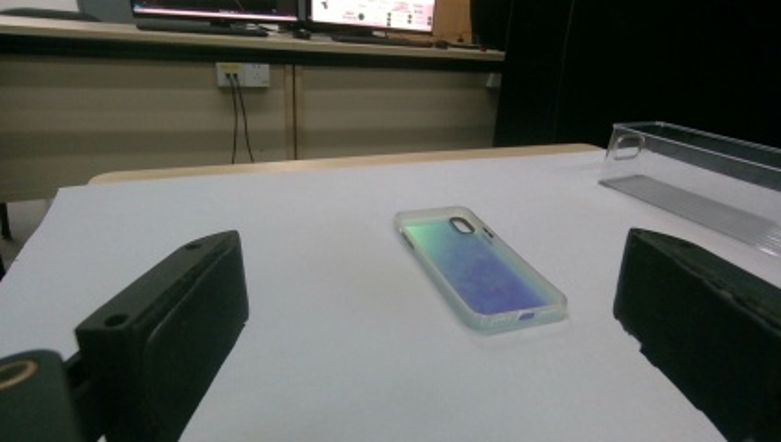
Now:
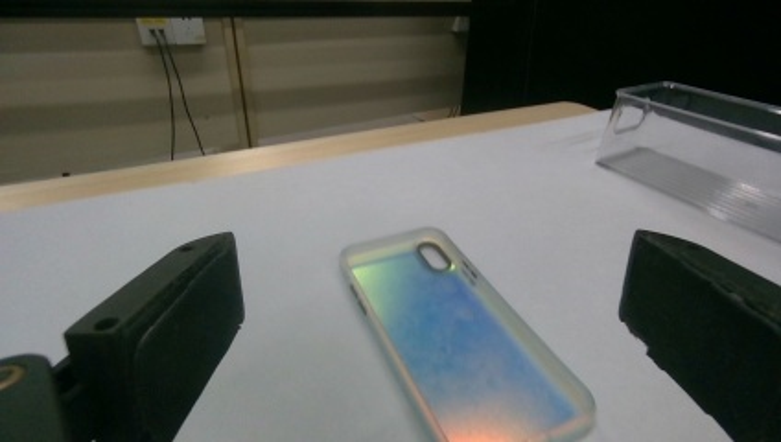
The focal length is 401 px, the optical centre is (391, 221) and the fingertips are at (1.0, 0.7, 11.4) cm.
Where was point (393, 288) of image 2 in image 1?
[431, 238]
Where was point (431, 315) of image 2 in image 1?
[458, 255]
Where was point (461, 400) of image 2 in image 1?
[477, 296]
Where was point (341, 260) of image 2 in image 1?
[395, 219]
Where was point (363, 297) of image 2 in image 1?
[412, 239]
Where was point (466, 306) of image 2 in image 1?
[484, 253]
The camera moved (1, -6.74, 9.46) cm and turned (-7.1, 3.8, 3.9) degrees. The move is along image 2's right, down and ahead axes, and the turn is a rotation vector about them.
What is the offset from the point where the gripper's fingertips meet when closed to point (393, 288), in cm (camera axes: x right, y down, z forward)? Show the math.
Match in image 1: (431, 238)
Lens distortion: small
Without the rotation = (431, 238) rotated by (7.1, -3.8, -3.9) degrees = (404, 186)
Disparity in y = 186 − 288 = -102 px
Pixels from centre = 186 − 221 = -35 px
Depth = (focal length × move down − pixels from centre × move ahead) ÷ disparity = (401 × (-6.74) − (-35) × 9.46) ÷ (-102) = (-2702.74 − (-331.1)) ÷ (-102) = -2371.64 ÷ (-102) = 23.3 cm
Right of the camera = (x − centre x) × depth ÷ focal length = (393 − 391) × 23.3 ÷ 401 = 0.1 cm
Down from the camera = (y − centre y) × depth ÷ focal length = (288 − 221) × 23.3 ÷ 401 = 3.9 cm
From the fingertips = (right, down, depth) − fingertips = (0.1, 3.9, 23.3) − (1.0, 0.7, 11.4) = (-0.9, 3.2, 11.9) cm
Between the fingers? no
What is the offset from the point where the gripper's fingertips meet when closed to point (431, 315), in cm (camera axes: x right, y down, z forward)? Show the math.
Match in image 1: (458, 255)
Lens distortion: small
Without the rotation = (458, 255) rotated by (7.1, -3.8, -3.9) degrees = (431, 201)
Disparity in y = 201 − 315 = -114 px
Pixels from centre = 201 − 221 = -20 px
Depth = (focal length × move down − pixels from centre × move ahead) ÷ disparity = (401 × (-6.74) − (-20) × 9.46) ÷ (-114) = (-2702.74 − (-189.2)) ÷ (-114) = -2513.54 ÷ (-114) = 22.0 cm
Right of the camera = (x − centre x) × depth ÷ focal length = (431 − 391) × 22.0 ÷ 401 = 2.2 cm
Down from the camera = (y − centre y) × depth ÷ focal length = (315 − 221) × 22.0 ÷ 401 = 5.2 cm
From the fingertips = (right, down, depth) − fingertips = (2.2, 5.2, 22.0) − (1.0, 0.7, 11.4) = (1.2, 4.5, 10.6) cm
Between the fingers? no
